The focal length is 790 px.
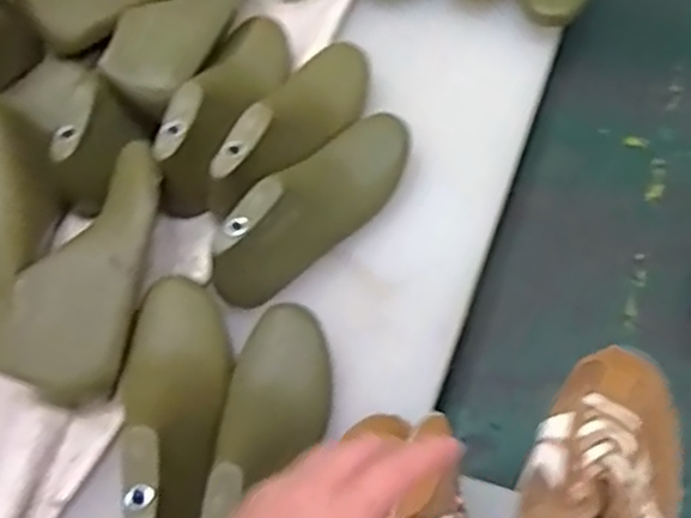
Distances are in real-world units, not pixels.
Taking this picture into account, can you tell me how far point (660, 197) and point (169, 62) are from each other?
19.56 inches

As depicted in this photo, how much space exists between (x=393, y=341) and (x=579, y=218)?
0.836 ft

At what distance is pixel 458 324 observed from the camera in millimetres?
691

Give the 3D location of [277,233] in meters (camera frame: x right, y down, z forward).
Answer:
(-0.054, -0.021, 0.683)

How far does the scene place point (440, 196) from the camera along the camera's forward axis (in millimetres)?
754

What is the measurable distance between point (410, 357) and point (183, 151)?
0.266 m

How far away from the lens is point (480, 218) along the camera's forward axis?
2.450 ft

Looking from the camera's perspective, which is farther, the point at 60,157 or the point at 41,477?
the point at 60,157

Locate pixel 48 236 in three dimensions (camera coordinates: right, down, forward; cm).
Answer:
(-25.1, -1.8, 73.2)

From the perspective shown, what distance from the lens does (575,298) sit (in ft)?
2.411

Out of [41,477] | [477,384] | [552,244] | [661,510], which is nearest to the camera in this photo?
[661,510]

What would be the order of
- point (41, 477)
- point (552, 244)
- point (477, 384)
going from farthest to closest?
point (552, 244)
point (477, 384)
point (41, 477)

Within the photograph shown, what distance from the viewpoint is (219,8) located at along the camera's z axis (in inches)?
32.89

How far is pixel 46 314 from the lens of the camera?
25.96 inches

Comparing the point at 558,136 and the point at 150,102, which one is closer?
the point at 150,102

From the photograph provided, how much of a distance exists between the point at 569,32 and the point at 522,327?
0.409m

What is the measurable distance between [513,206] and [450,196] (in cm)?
8.8

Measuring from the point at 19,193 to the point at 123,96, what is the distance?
0.402 ft

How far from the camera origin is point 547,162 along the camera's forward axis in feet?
2.731

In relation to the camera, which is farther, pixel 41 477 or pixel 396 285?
pixel 396 285

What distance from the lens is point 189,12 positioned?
822 mm

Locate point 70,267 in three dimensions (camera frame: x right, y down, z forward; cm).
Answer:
(-20.9, 0.8, 65.4)

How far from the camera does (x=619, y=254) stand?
75.2 cm
